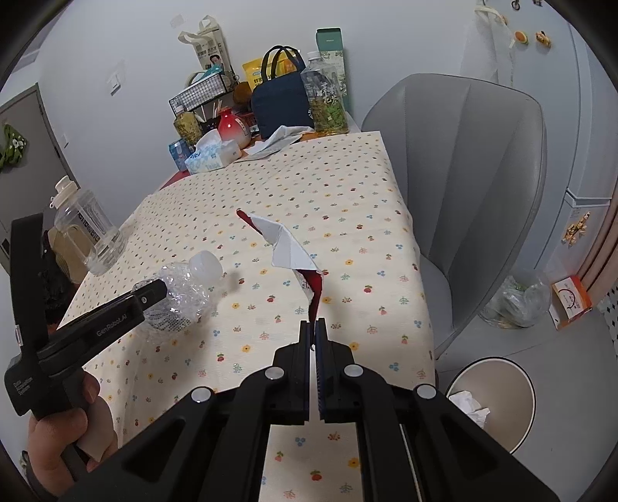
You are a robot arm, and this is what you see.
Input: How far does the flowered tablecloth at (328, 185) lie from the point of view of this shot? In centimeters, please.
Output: 34.6 centimeters or so.
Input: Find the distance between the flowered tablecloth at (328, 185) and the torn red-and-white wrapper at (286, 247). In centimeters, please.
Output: The distance is about 25.7 centimeters.
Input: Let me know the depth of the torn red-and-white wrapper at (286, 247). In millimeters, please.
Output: 119 millimeters or so.
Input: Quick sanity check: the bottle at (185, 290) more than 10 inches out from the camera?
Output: no
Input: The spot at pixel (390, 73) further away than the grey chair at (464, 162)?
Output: yes
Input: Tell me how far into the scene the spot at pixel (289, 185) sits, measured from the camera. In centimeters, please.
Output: The camera is 37.6 centimeters from the spot at pixel (289, 185).
